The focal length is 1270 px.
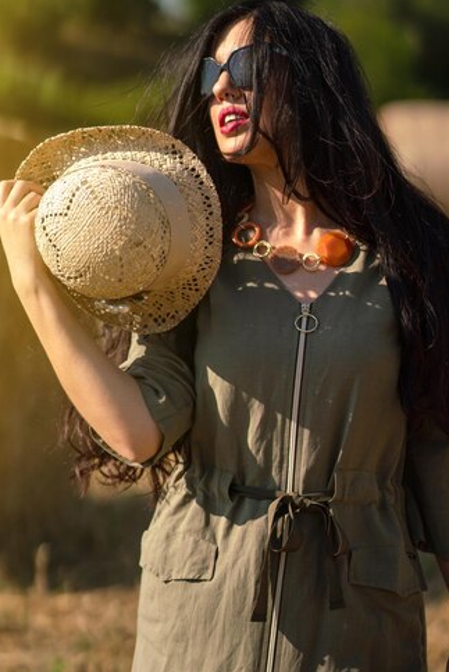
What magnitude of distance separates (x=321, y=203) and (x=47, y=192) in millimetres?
466

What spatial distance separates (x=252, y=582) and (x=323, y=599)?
4.3 inches

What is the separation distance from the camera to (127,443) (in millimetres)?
1801

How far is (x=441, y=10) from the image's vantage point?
40863 mm

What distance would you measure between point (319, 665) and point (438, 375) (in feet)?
1.51

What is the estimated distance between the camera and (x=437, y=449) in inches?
77.2

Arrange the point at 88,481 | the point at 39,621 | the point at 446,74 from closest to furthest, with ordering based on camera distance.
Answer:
the point at 88,481, the point at 39,621, the point at 446,74

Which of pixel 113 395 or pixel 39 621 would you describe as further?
pixel 39 621

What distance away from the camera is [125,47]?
1746 inches

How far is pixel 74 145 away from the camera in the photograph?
1882 millimetres

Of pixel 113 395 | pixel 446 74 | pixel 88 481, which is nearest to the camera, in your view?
pixel 113 395

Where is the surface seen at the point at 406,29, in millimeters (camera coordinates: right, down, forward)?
(5813, -9785, 40266)

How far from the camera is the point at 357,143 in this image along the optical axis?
6.42ft

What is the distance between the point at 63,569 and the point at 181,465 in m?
2.43

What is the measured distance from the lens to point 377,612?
6.16ft

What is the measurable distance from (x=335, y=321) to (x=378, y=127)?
0.36 metres

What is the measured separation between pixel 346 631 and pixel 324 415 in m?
0.31

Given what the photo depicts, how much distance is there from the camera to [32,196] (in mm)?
1812

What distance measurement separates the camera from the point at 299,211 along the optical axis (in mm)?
2002

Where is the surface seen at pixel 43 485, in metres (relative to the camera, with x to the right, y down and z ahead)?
(-0.62, 0.52, 4.39)

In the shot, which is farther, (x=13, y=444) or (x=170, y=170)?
(x=13, y=444)

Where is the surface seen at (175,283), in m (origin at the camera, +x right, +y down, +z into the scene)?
(-0.07, -0.08, 1.85)

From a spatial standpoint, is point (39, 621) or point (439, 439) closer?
point (439, 439)
